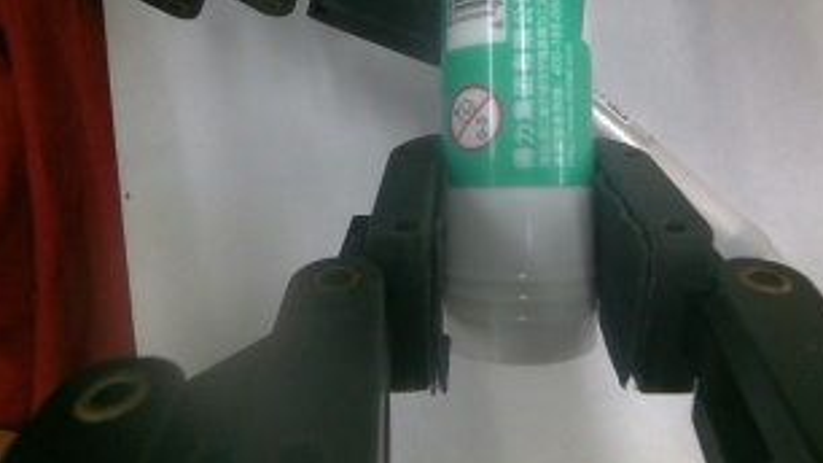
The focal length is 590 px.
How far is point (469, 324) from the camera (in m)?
0.075
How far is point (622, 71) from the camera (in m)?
0.159
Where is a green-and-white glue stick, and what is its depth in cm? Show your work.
Pixel: (515, 49)
Edges: (444, 96), (589, 94)
Span in pixels = √((589 - 444)² + (96 - 94)²) = 145 px
Actual span ≈ 1.9 cm
Depth = focal length · actual span / span in pixels = 590 · 1.9 / 145 = 7.7 cm
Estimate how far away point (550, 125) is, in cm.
7.3
